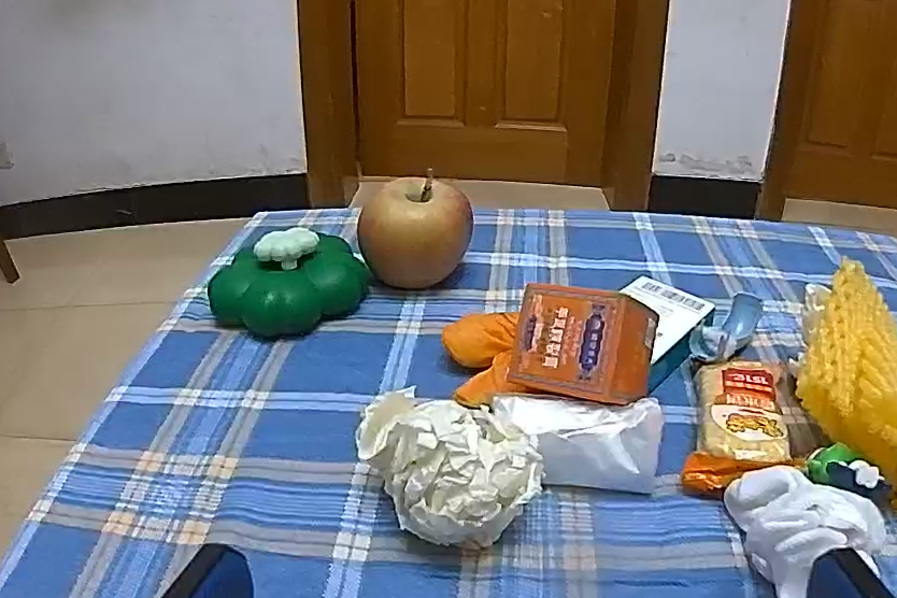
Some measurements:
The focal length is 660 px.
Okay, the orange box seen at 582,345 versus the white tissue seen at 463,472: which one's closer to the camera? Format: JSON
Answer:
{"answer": "white tissue"}
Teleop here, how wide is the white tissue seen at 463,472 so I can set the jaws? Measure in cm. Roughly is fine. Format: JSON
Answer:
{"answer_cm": 7}
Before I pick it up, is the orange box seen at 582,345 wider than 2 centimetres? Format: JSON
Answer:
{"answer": true}
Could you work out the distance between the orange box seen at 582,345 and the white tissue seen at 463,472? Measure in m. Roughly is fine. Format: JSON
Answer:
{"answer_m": 0.08}
